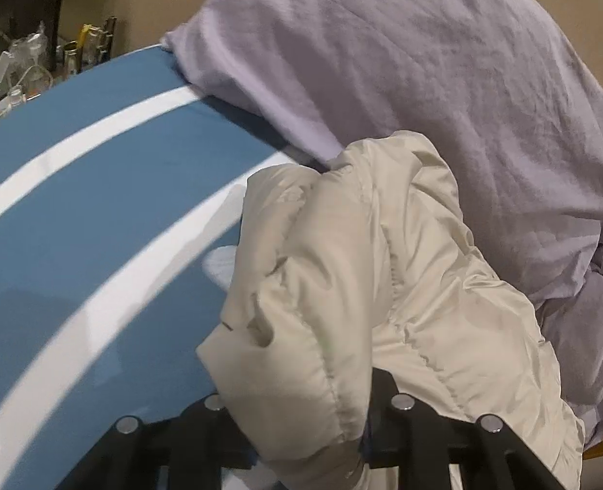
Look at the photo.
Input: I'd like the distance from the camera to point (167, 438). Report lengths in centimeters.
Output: 6.0
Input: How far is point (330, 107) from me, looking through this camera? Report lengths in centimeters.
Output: 25.7
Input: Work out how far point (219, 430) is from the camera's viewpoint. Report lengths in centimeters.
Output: 6.6
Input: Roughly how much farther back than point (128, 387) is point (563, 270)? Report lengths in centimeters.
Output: 15.7
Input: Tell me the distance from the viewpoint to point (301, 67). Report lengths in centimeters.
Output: 24.3
